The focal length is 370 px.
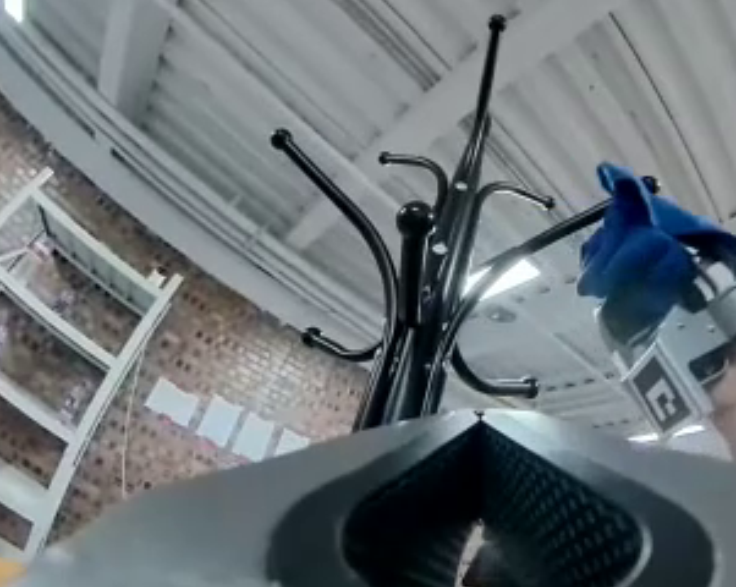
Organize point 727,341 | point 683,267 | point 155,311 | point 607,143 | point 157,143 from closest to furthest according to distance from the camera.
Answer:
1. point 727,341
2. point 683,267
3. point 607,143
4. point 155,311
5. point 157,143

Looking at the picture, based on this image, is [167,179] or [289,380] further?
[289,380]

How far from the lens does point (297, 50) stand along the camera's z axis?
1795mm

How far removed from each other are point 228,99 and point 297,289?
1481mm

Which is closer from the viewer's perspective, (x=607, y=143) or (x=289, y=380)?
(x=607, y=143)

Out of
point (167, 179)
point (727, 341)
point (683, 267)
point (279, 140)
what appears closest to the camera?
point (727, 341)

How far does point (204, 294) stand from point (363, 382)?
148.8cm

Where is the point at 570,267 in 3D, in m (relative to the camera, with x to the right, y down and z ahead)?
(1.422, -0.151, 2.337)

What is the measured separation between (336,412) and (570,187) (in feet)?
8.194

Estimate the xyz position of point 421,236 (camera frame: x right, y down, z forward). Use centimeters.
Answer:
(2.9, -3.1, 19.8)

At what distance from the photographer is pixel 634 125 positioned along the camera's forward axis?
1.369 m

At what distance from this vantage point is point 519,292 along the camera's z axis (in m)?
2.750

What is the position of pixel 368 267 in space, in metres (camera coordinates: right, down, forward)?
(-0.003, -0.214, 3.179)

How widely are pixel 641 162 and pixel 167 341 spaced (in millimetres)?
3207

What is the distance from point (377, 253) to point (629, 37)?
1679mm

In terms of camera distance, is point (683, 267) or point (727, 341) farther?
point (683, 267)

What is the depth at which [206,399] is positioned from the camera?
2.642 m

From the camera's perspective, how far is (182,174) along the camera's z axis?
2.404 metres

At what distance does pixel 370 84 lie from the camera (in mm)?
1802

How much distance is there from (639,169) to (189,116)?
9.951ft

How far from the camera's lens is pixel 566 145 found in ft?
5.327

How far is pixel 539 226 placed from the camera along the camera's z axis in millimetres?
2146

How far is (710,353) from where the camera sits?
174mm
